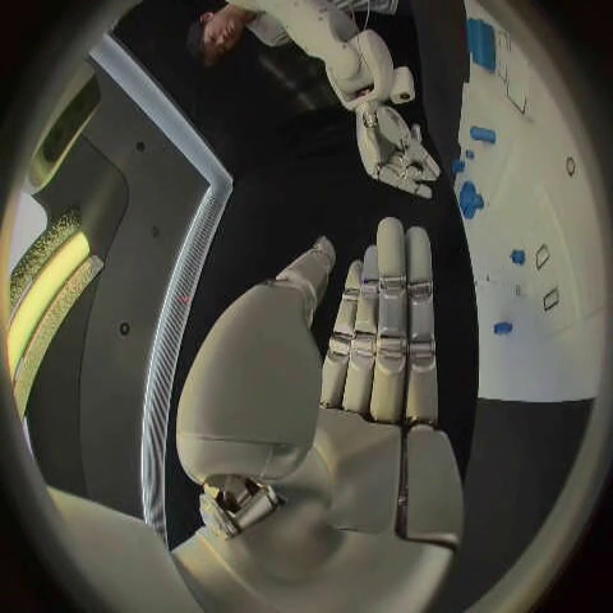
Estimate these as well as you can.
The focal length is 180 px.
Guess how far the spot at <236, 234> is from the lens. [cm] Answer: It's about 122.1 cm away.
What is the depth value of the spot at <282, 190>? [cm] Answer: Approximately 105.1 cm.
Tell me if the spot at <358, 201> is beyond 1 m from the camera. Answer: No.
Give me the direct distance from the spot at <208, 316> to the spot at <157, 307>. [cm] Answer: The distance is about 53.5 cm.
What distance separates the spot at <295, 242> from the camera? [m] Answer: The camera is 0.864 m from the spot at <295, 242>.
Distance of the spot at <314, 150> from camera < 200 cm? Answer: Yes.
